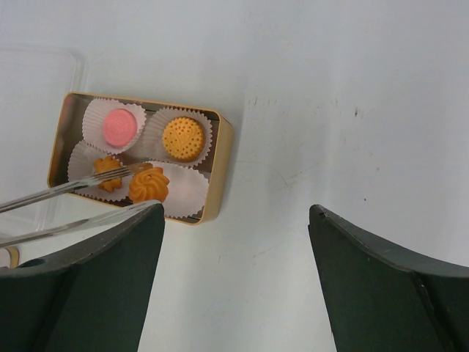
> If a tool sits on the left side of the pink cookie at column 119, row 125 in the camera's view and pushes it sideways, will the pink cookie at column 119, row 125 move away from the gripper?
No
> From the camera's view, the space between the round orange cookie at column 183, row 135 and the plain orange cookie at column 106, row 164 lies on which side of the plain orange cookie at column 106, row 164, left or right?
Right
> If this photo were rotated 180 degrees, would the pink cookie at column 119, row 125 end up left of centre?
No
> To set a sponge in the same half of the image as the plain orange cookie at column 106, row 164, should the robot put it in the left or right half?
Left
